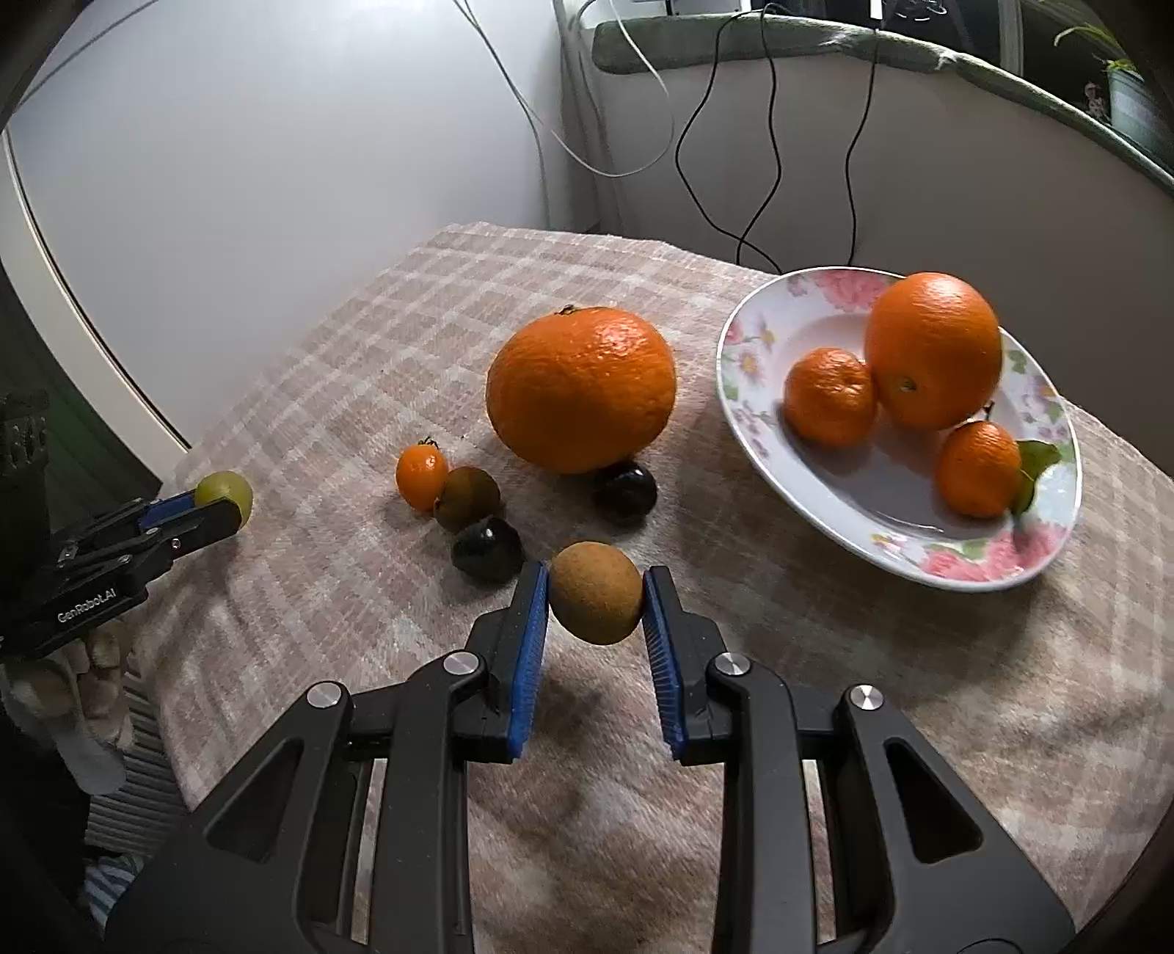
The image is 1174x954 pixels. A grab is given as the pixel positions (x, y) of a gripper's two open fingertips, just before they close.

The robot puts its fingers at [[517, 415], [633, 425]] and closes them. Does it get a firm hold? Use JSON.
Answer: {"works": false, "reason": "too_narrow"}

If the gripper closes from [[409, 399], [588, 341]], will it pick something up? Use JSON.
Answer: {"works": false, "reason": "slips"}

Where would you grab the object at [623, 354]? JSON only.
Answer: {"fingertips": [[472, 434], [695, 379]]}

